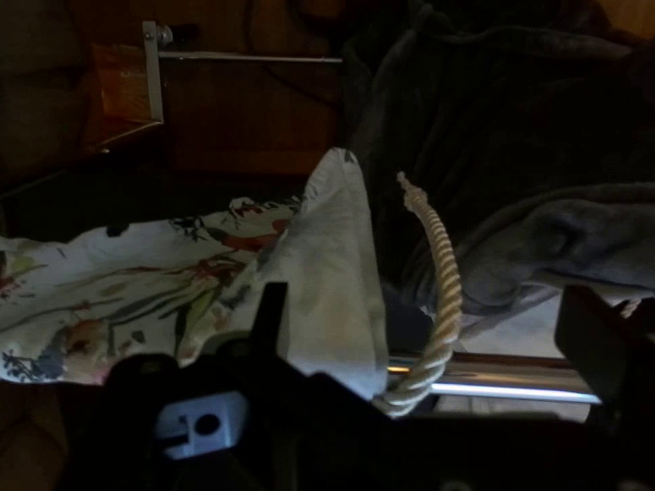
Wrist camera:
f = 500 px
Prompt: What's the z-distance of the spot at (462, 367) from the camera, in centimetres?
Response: 25.2 cm

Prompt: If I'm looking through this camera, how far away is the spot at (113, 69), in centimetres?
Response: 103.4 cm

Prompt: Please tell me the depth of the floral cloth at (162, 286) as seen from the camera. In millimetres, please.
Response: 310 mm

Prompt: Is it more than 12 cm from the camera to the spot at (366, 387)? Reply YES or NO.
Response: YES

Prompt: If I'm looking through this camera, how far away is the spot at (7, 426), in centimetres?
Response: 88.1 cm

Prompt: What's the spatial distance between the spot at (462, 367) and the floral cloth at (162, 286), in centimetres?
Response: 18.3 cm

